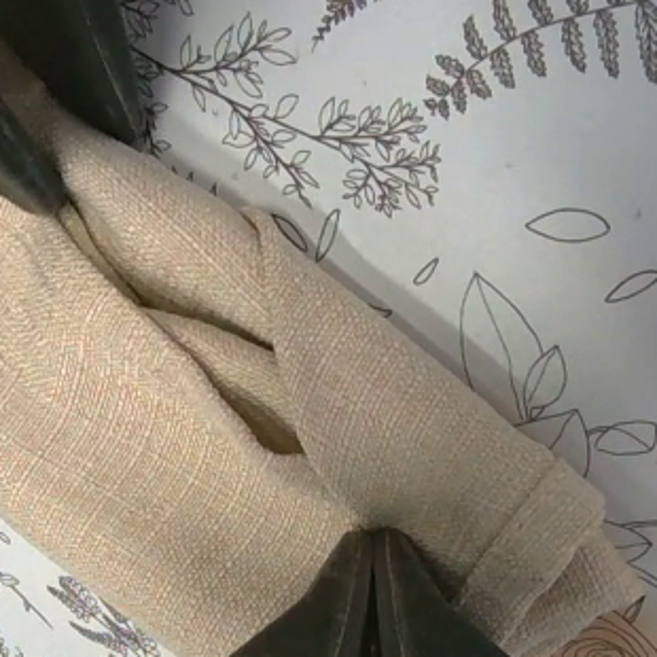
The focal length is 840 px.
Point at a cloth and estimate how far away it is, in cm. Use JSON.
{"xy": [183, 412], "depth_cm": 14.0}
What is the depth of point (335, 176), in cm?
13.9
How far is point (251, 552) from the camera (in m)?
0.146
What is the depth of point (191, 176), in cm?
15.1
